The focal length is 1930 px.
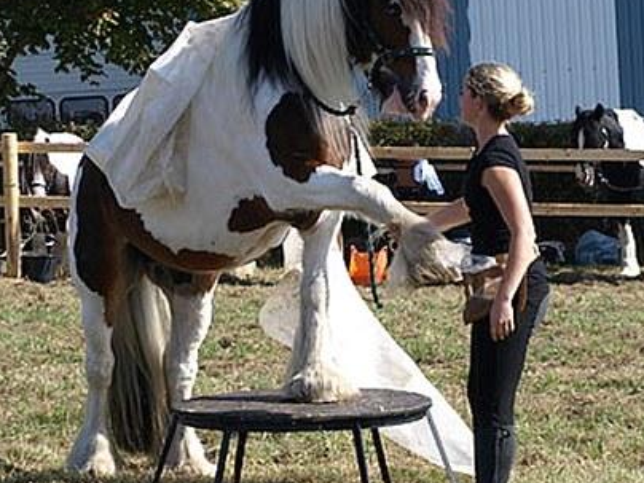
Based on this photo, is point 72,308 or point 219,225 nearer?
point 219,225

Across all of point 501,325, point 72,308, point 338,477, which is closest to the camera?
point 501,325

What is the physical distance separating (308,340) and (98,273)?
4.71 feet

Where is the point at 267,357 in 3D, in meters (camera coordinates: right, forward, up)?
(-0.35, 12.45, -0.75)

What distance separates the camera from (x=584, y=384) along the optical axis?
11016mm

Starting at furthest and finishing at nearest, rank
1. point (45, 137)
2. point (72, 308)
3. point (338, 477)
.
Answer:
point (45, 137) > point (72, 308) > point (338, 477)

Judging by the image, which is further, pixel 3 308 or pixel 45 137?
pixel 45 137

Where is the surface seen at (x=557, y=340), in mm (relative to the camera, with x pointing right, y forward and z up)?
(1550, 12823, -652)

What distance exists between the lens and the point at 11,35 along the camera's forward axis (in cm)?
2169

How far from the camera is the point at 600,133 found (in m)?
18.4

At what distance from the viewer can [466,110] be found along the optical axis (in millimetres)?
7082

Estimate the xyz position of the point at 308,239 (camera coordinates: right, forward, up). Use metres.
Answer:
(-0.06, 7.87, 0.01)

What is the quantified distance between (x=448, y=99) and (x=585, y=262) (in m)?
7.22

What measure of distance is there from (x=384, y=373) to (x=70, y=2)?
43.6 ft

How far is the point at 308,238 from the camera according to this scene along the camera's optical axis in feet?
25.8

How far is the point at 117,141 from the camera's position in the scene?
829 cm

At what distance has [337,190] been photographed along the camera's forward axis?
746 cm

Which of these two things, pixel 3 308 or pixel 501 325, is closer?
pixel 501 325

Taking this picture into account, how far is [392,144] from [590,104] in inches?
226

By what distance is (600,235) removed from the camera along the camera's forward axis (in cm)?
1921

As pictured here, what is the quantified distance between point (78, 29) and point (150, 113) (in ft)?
43.8

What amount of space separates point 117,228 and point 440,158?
363 inches

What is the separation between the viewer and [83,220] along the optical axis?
8.78 m
